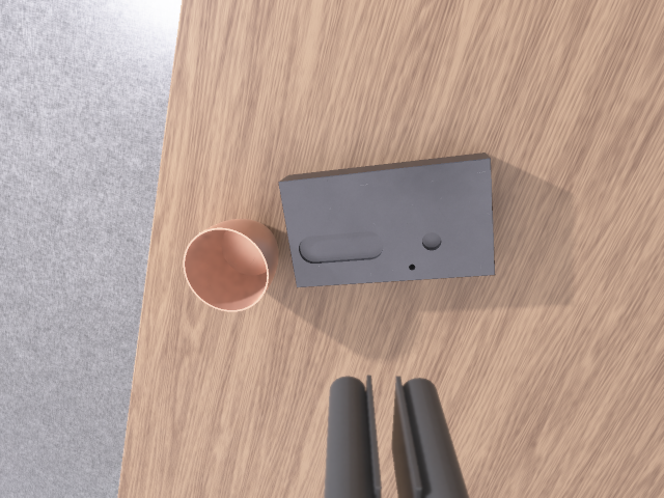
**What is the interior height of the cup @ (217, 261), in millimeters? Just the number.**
50

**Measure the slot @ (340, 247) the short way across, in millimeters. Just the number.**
21

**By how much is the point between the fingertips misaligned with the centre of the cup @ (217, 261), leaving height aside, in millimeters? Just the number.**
134

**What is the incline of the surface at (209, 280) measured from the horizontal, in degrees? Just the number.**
84

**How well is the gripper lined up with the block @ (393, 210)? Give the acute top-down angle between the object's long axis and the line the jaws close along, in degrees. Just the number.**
9

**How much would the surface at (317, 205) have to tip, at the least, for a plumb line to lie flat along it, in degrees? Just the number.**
90

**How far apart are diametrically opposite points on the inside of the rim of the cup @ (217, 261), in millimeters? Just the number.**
61

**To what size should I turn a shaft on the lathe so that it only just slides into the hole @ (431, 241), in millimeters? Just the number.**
13

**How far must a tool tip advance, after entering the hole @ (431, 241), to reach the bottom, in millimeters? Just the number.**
6

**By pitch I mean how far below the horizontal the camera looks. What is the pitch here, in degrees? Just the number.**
69

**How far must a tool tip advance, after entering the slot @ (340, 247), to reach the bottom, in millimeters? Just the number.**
4

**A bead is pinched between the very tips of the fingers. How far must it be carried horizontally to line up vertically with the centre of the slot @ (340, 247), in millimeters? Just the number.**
59

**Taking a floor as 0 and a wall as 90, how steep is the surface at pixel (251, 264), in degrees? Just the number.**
0

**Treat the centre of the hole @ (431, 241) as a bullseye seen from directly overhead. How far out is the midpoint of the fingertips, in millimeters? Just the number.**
35

